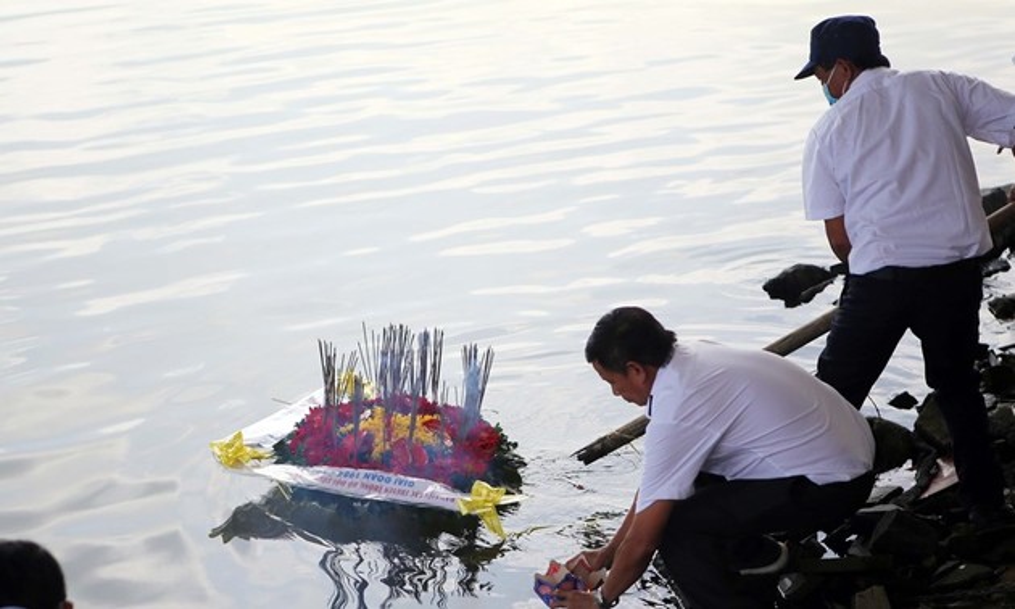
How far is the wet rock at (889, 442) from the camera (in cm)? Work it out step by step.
Opposite edges: (878, 417), (878, 474)
Real size ≈ 25.8 cm
Size in the image = 474 - 417 = 57 px
Focal length ≈ 3120 px
Distance from the camera = focal length * real size / size in the image = 3120 * 25.8 / 57 = 1412.2 cm
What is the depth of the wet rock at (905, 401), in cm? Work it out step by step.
Opposite edges: (887, 403), (918, 403)
Real size ≈ 15.6 cm
Size in the image = 918 - 887 = 31 px
Distance from the camera = focal length * real size / size in the image = 3120 * 15.6 / 31 = 1570.1 cm
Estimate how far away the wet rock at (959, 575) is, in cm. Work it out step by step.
Opposite edges: (930, 585), (995, 570)
Real size ≈ 24.1 cm
Size in the image = sqrt((995 - 930)^2 + (585 - 570)^2) = 67 px
Distance from the camera = focal length * real size / size in the image = 3120 * 24.1 / 67 = 1122.3 cm
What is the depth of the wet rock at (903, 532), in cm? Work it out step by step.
Opposite edges: (870, 536), (940, 535)
Real size ≈ 25.8 cm
Size in the image = sqrt((940 - 870)^2 + (536 - 535)^2) = 70 px
Distance from the camera = focal length * real size / size in the image = 3120 * 25.8 / 70 = 1149.9 cm
